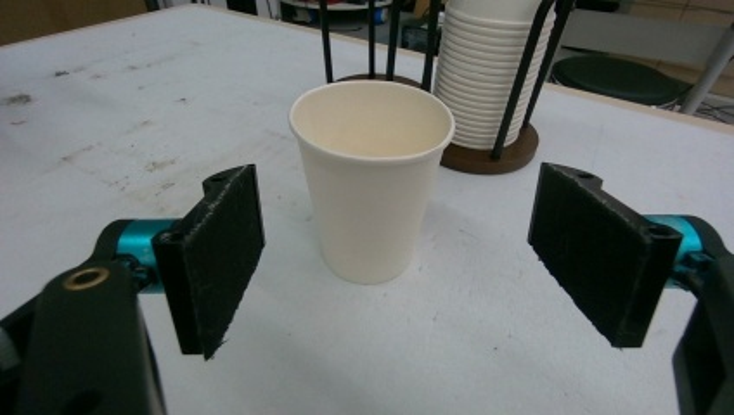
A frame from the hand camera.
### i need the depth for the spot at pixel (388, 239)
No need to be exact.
0.18 m

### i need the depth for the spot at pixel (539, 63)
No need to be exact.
0.26 m

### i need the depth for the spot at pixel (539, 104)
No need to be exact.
0.38 m

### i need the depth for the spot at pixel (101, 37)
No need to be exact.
0.51 m

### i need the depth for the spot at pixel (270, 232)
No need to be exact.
0.24 m

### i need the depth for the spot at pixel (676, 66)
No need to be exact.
1.62 m

